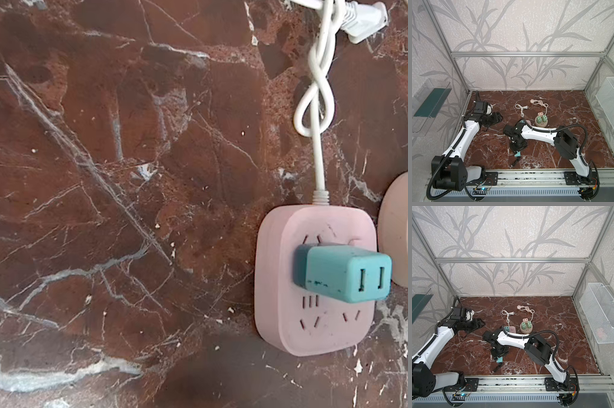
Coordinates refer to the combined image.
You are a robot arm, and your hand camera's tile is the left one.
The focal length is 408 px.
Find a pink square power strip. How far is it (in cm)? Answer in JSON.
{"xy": [304, 332], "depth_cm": 27.9}
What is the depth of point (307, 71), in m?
0.315
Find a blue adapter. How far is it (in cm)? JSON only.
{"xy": [344, 275], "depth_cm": 23.4}
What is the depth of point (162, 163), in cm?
25.7
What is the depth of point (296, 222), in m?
0.274
